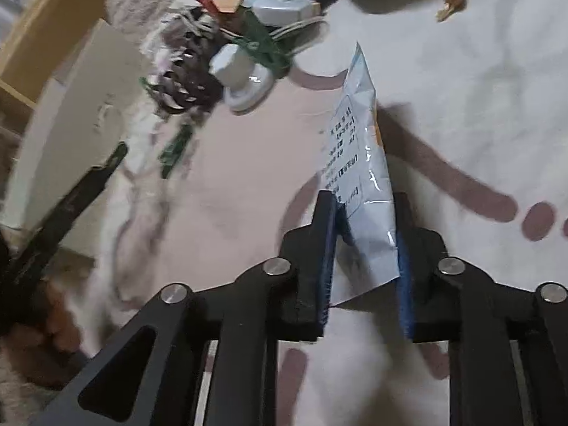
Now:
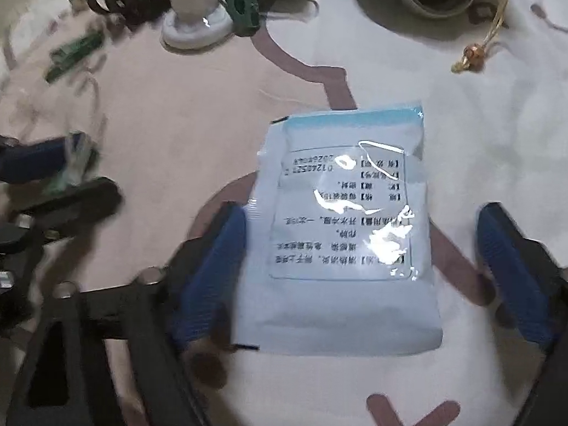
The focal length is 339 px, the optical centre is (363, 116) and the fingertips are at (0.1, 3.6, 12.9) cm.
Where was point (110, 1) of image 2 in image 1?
[181, 101]
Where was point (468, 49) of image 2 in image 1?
out of view
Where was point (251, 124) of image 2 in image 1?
[304, 141]
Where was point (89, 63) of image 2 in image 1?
[187, 151]
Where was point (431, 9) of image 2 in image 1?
out of view
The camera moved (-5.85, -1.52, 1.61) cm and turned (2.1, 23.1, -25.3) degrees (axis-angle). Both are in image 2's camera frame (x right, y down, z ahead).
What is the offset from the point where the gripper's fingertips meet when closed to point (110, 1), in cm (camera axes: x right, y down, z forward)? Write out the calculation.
Match in image 1: (181, 101)
Lens distortion: too large to triangulate
Depth ≈ 17.2 cm
Right of the camera ≈ -17.1 cm
Down from the camera ≈ -7.8 cm
Offset = (right, down, depth) - fingertips = (-17.1, -7.8, 17.2) - (0.1, 3.6, 12.9) = (-17.2, -11.4, 4.3) cm
Between the fingers? no
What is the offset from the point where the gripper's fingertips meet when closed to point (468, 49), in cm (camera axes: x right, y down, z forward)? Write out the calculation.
Match in image 1: out of view, so can't triangulate
Depth ≈ 17.0 cm
Right of the camera ≈ 5.5 cm
Down from the camera ≈ -3.5 cm
Offset = (right, down, depth) - fingertips = (5.5, -3.5, 17.0) - (0.1, 3.6, 12.9) = (5.4, -7.1, 4.1) cm
Between the fingers? no
